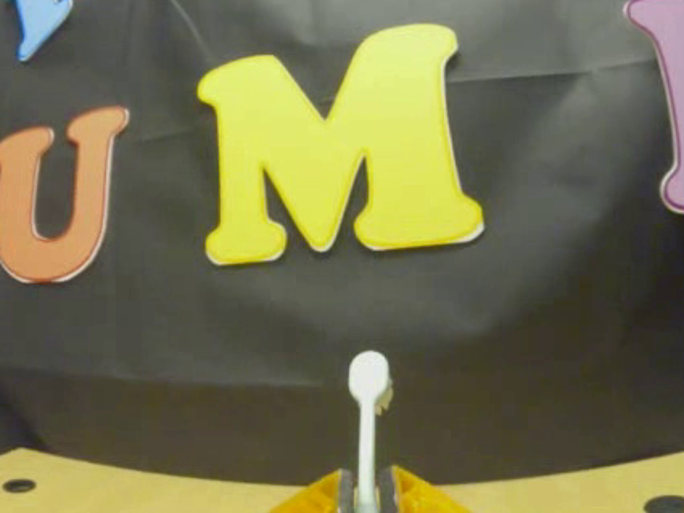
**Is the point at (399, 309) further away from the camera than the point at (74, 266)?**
no

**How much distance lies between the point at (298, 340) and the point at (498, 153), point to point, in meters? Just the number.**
0.355

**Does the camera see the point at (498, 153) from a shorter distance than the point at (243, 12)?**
yes

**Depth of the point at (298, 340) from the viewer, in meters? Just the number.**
0.640

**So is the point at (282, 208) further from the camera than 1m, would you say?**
no

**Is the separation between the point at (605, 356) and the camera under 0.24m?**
no

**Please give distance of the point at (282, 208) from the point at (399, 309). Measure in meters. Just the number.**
0.210

